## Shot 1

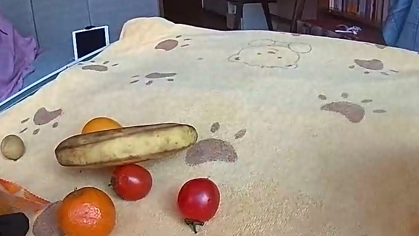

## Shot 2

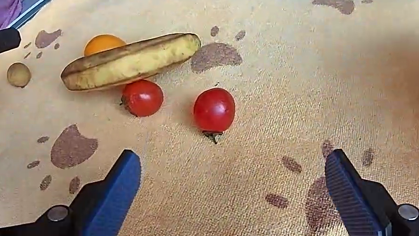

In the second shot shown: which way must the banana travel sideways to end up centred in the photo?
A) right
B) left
A) right
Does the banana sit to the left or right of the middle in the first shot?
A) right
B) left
B) left
